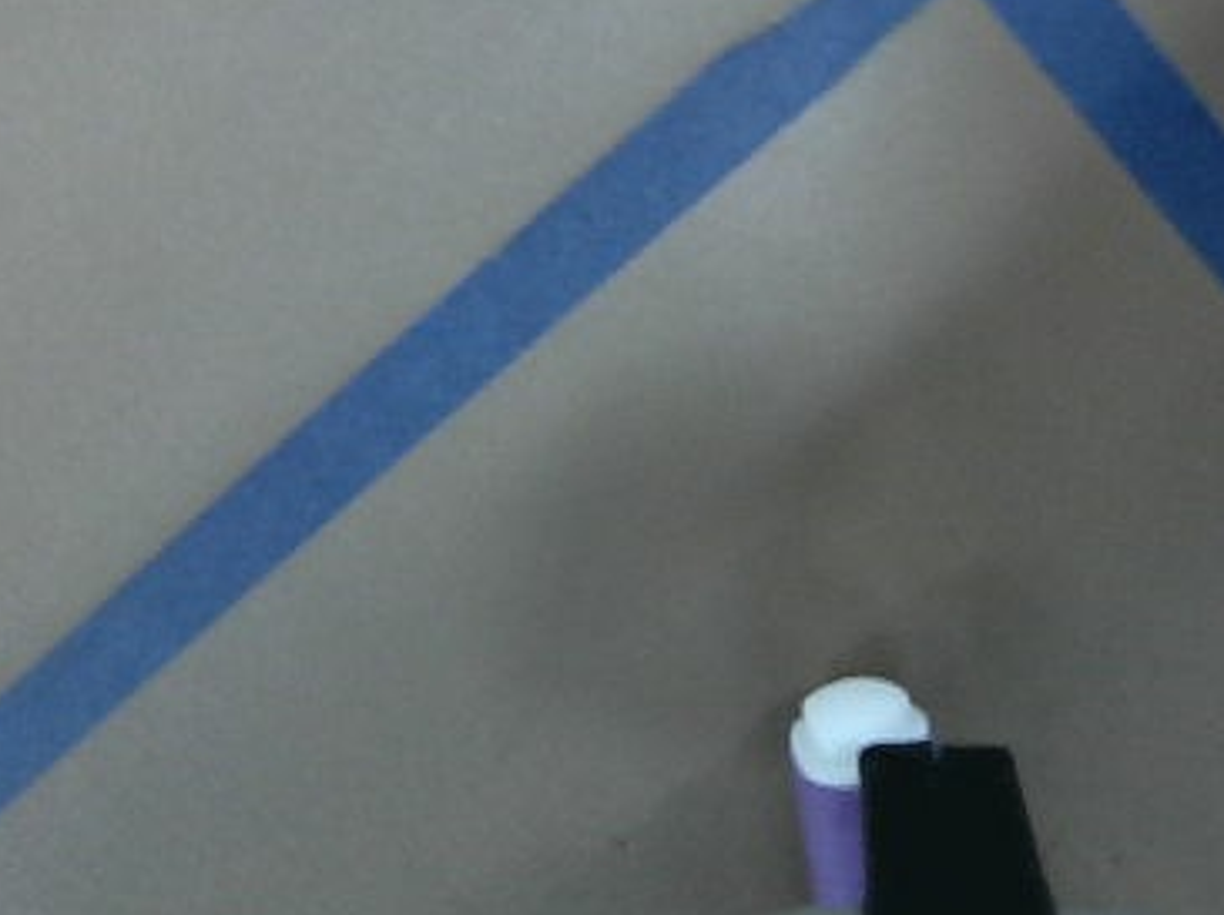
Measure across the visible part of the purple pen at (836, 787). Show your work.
Physical size ≈ 2.3 cm
Opposite edges: (808, 859), (881, 678)
Apparent size = √((881 - 808)² + (859 - 678)²) = 195 px
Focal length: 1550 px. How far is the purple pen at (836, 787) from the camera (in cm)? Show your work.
Depth = focal length × physical size / apparent size = 1550 × 2.3 / 195 = 18.3 cm
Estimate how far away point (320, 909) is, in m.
0.19
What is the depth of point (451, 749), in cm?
18.0
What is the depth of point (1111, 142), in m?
0.16
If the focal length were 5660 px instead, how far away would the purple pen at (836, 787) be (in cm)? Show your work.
Depth = focal length × physical size / apparent size = 5660 × 2.3 / 195 = 66.8 cm
